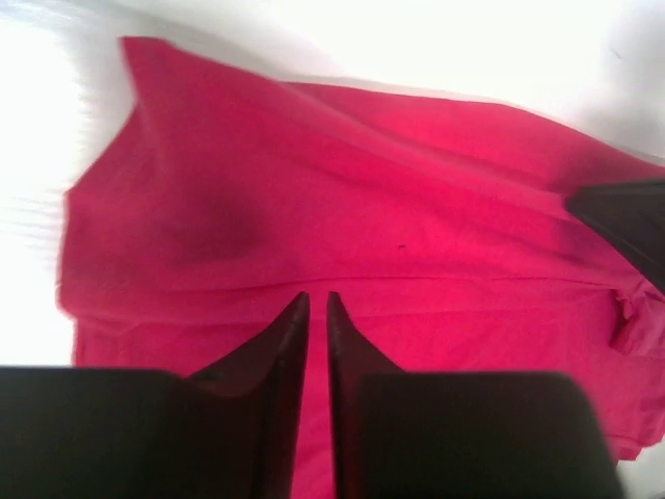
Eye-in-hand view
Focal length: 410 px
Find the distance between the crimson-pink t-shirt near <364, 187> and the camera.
About 7.7 inches.

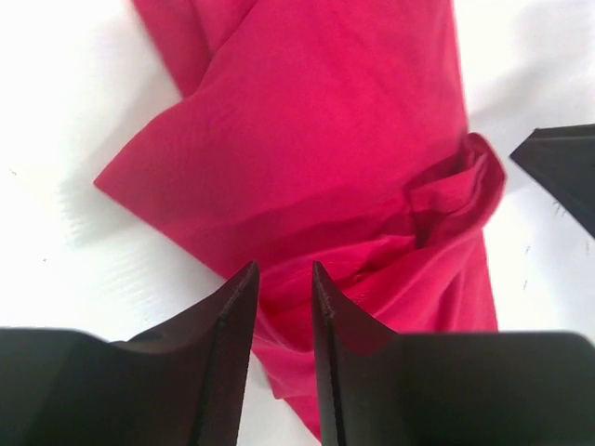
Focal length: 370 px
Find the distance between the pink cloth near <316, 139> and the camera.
About 7.5 inches.

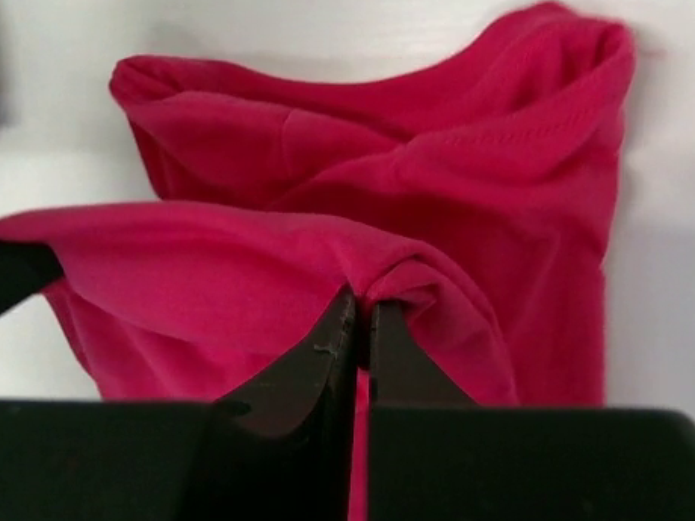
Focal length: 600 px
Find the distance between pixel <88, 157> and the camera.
About 12.2 inches.

